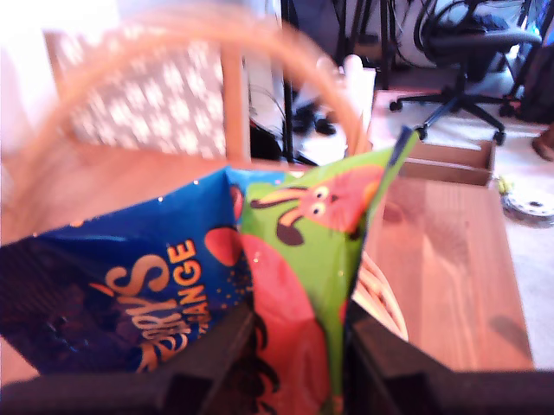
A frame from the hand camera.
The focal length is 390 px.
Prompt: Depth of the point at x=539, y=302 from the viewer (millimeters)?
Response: 1239

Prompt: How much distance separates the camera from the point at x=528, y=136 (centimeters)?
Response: 207.7

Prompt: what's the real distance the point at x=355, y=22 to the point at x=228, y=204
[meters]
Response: 2.936

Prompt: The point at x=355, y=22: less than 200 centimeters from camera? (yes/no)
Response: no

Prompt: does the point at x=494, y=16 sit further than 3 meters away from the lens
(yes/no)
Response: no

